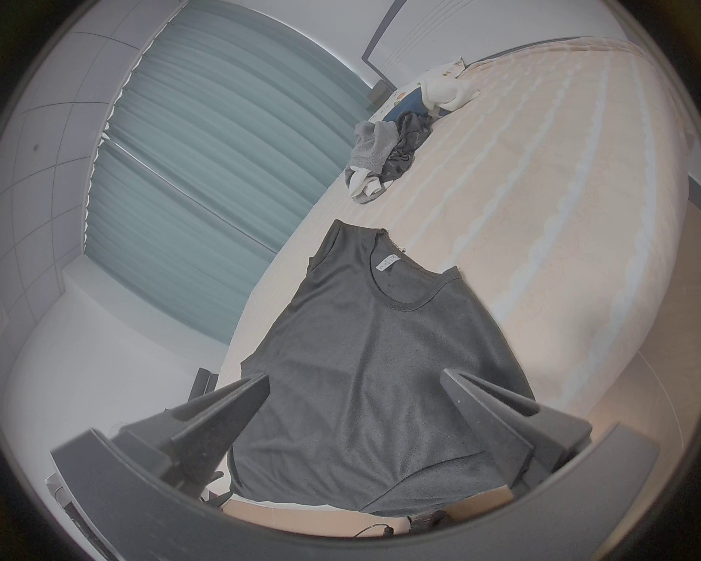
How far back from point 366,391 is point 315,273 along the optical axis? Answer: about 9.6 in
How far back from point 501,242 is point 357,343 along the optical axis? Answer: about 3.2 in
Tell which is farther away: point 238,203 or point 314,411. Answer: point 238,203
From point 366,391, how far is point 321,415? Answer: about 3.0 in
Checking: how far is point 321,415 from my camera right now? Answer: about 7.9 in
